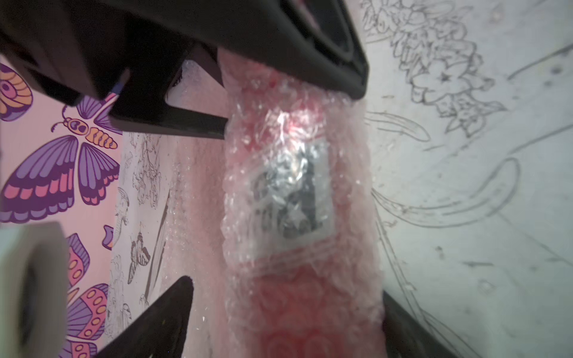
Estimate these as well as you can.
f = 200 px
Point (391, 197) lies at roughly 9.4 cm from the camera.
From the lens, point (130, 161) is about 37.1 cm away.
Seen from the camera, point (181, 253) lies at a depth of 21.1 cm.
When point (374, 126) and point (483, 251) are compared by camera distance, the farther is point (374, 126).
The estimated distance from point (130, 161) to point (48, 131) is 16.5 cm.
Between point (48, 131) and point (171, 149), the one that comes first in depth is point (171, 149).
